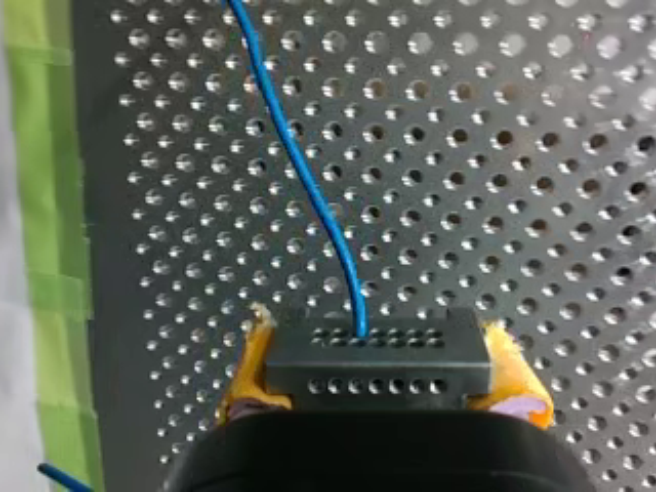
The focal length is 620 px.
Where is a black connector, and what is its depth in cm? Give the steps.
Position in the image: (378, 347)
Edges: (265, 358), (486, 358)
Span in the image = 486 - 265 = 221 px
Physical span ≈ 4.1 cm
Distance from the camera = focal length * physical span / span in the image = 620 * 4.1 / 221 = 11.5 cm
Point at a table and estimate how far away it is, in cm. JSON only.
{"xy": [595, 206], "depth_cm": 28.1}
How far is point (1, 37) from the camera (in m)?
0.325
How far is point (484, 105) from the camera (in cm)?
27.8
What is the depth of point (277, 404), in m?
0.114
